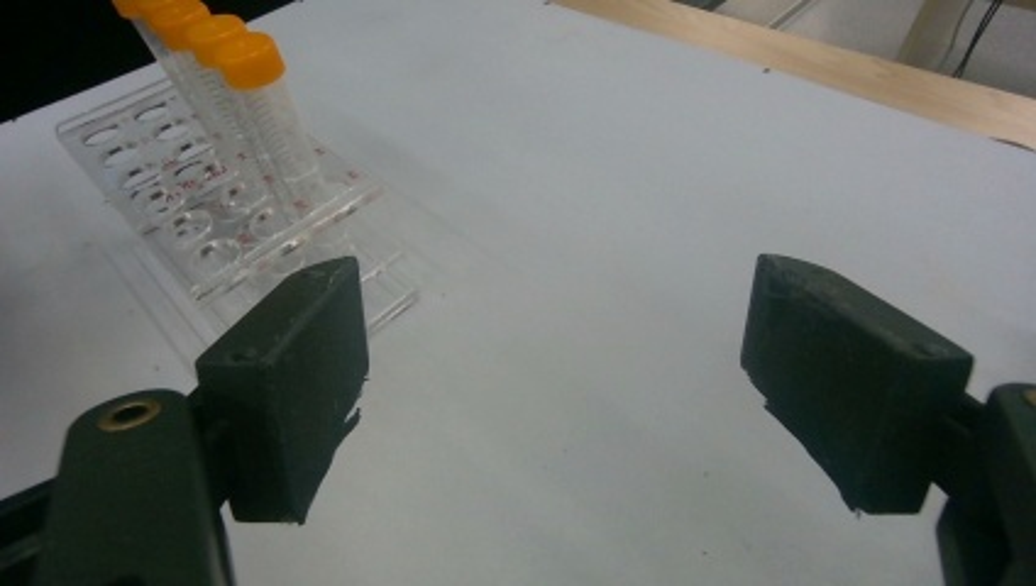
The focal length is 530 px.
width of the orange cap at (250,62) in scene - 1.9 centimeters
